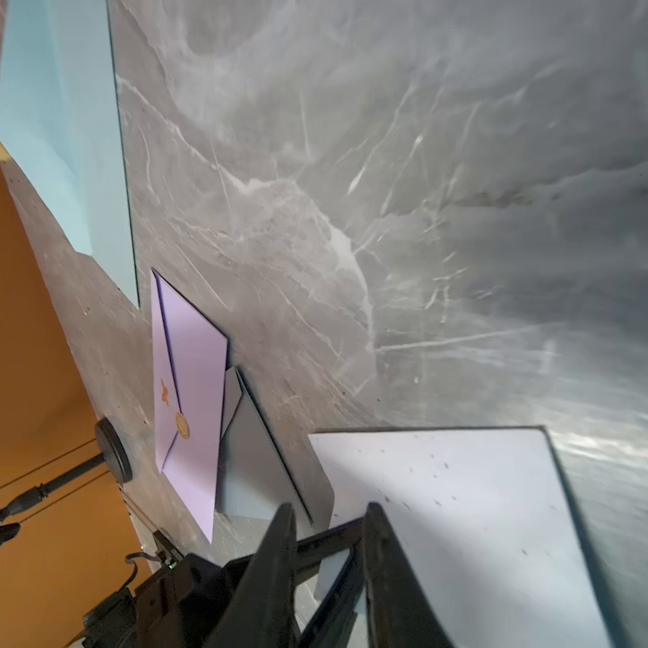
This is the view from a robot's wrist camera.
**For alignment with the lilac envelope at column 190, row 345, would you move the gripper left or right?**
left

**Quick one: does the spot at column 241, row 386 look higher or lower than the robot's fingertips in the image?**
higher

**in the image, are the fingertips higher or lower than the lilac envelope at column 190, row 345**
lower

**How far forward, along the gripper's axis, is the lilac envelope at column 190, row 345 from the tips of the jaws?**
about 17.8 centimetres

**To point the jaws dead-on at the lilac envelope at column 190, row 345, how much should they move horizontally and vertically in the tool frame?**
left: 10.9 centimetres and down: 5.6 centimetres

